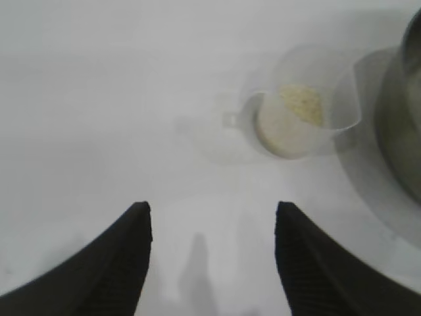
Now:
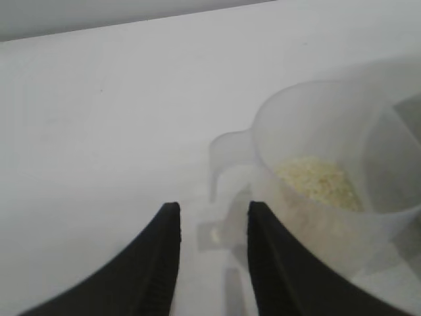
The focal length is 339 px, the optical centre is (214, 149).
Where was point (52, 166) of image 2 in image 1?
[128, 52]
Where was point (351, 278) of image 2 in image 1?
[304, 157]
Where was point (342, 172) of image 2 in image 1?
[317, 98]
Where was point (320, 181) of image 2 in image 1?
[303, 101]
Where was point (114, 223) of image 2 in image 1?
[171, 101]
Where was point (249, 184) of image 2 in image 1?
[259, 92]
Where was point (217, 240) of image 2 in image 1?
[233, 123]
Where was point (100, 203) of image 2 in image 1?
[163, 86]
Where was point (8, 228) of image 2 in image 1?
[106, 91]
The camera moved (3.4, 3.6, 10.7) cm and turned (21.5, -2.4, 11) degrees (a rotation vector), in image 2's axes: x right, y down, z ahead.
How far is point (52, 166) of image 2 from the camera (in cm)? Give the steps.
In image 1: (128, 52)
Lens distortion: small
With the camera's turn undone = (128, 52) rotated by (-21.5, 2.4, -11) degrees = (141, 198)
Shift in x = 141 − 52 = 89 px
Pixels from centre = 141 − 214 = -73 px
Depth = (focal length × move right − pixels from centre × move ahead) ÷ shift = (339 × 3.4 − (-73) × 10.7) ÷ 89 = (1152.6 − (-781.1)) ÷ 89 = 1933.7 ÷ 89 = 21.7 cm
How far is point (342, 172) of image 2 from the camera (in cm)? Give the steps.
In image 1: (317, 98)
Lens distortion: small
With the camera's turn undone = (317, 98) rotated by (-21.5, 2.4, -11) degrees = (334, 206)
Shift in y = 206 − 172 = 34 px
Pixels from centre = 206 − 149 = 57 px
Depth = (focal length × move down − pixels from centre × move ahead) ÷ shift = (339 × 3.6 − 57 × 10.7) ÷ 34 = (1220.4 − 609.9) ÷ 34 = 610.5 ÷ 34 = 18.0 cm
